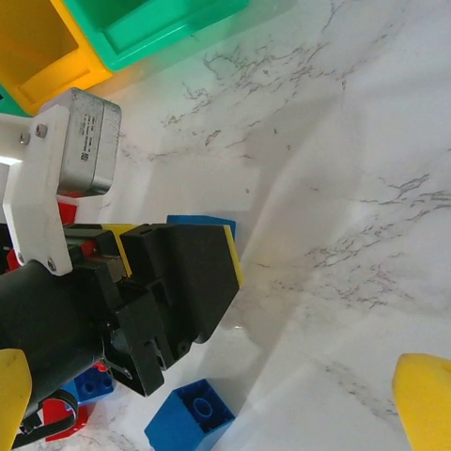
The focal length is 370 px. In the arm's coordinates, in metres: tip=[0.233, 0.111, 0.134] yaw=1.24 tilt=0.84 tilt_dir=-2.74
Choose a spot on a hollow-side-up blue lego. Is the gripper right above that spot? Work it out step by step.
Hollow-side-up blue lego: pixel (93, 384)
Going straight down, the gripper lands at: (355, 328)
Gap right in the picture ≈ -0.189 m
Gap up in the picture ≈ -0.053 m
Picture right, in the arm's axes = (cos(yaw), sin(yaw)) = (cos(1.24), sin(1.24)) = (0.325, 0.946)
Picture up, in the arm's axes = (-sin(yaw), cos(yaw)) = (-0.946, 0.325)
Move = gap right · picture right + gap up · picture up = -0.189 · (0.325, 0.946) + (-0.053) · (-0.946, 0.325) = (-0.011, -0.196) m
Goal = tip + move = (0.233, 0.111) + (-0.011, -0.196) = (0.222, -0.085) m
Distance to move = √((-0.011)² + (-0.196)²) = 0.196 m
Lined up (within 0.02 m)? 0.196 ≥ 0.02, so no
